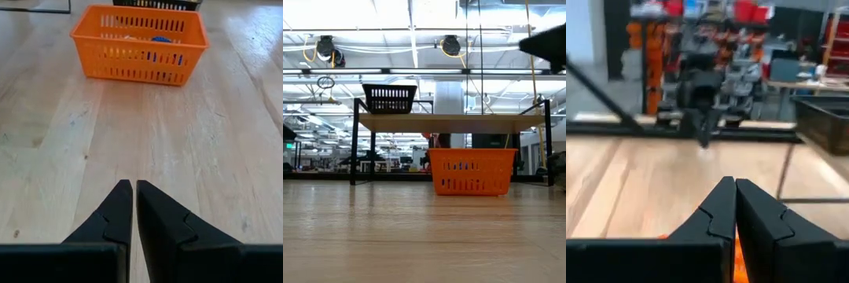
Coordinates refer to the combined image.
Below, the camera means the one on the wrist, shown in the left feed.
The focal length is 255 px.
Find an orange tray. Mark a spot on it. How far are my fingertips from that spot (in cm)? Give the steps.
Where the fingertips would meet: pixel (131, 188), depth ≈ 11.0 cm
Orange tray: pixel (139, 42), depth ≈ 27.9 cm
Ahead = object depth − fingertip depth = 27.9 − 11.0 = 16.9 cm
Right of the fingertips ≈ 2.4 cm
Down from the fingertips ≈ -13.0 cm
Distance = √(ahead² + right² + down²) = √(16.9² + 2.4² + (-13.0)²) = 21.5 cm
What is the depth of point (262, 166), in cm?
23.3
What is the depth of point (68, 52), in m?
0.390
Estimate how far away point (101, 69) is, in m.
0.317
